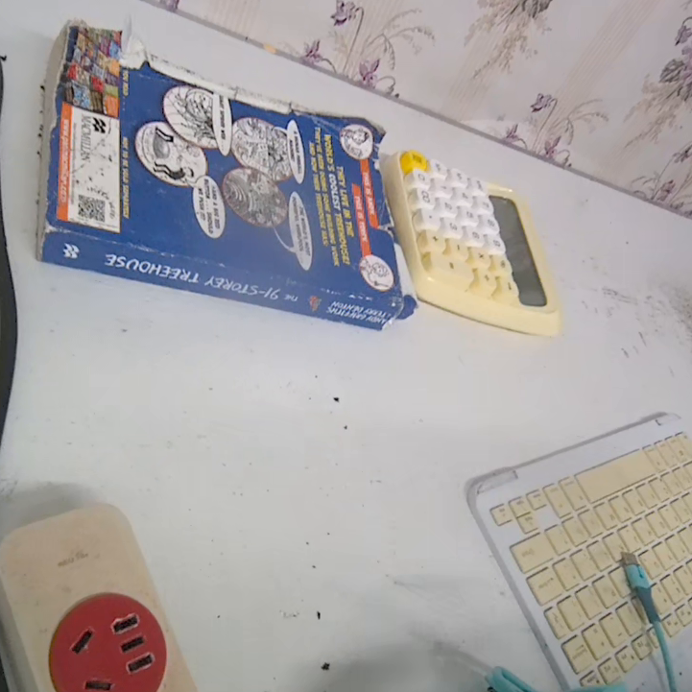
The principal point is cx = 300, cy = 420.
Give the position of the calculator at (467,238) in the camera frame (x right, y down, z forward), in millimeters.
116, -113, 430
